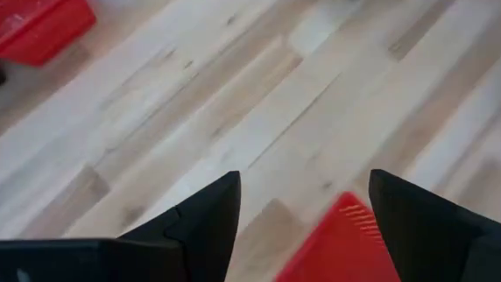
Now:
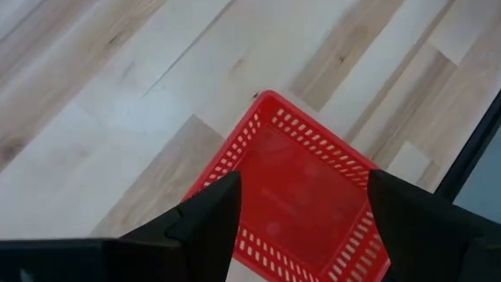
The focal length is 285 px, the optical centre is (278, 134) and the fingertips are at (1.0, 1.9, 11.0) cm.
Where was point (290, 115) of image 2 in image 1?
[362, 212]
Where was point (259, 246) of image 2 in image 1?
out of view
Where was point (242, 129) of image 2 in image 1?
[324, 222]
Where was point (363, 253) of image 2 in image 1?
out of view
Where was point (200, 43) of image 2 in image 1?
[284, 138]
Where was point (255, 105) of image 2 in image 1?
[336, 203]
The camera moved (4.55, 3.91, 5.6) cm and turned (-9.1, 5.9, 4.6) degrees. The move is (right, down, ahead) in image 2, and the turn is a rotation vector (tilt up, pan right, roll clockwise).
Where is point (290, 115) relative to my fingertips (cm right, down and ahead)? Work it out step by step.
Match in image 1: (362, 212)
Lens distortion: small
Without the rotation = (362, 212) rotated by (9.1, -5.9, -4.6) degrees = (333, 158)
Disparity in x = 333 − 290 = 43 px
Pixels from centre = 333 − 278 = 55 px
Depth = (focal length × move right − pixels from centre × move ahead) / disparity = (285 × 4.55 − 55 × 5.6) / 43 = (1296.75 − 308) / 43 = 988.75 / 43 = 23.0 cm
Right of the camera = (x − centre x) × depth / focal length = (290 − 278) × 23.0 / 285 = 1.0 cm
Down from the camera = (y − centre y) × depth / focal length = (115 − 134) × 23.0 / 285 = -1.5 cm
Offset = (right, down, depth) − fingertips = (1.0, -1.5, 23.0) − (1.0, 1.9, 11.0) = (0.0, -3.4, 12.0) cm
If I closed now, would that point be between the fingertips? no
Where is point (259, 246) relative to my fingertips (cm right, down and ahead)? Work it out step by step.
Match in image 1: out of view, so can't triangulate
Depth ≈ 23.4 cm
Right of the camera = (x − centre x) × depth / focal length = (259 − 278) × 23.4 / 285 = -1.6 cm
Down from the camera = (y − centre y) × depth / focal length = (246 − 134) × 23.4 / 285 = 9.2 cm
Offset = (right, down, depth) − fingertips = (-1.6, 9.2, 23.4) − (1.0, 1.9, 11.0) = (-2.6, 7.3, 12.4) cm
If I closed now, would that point be between the fingertips? no
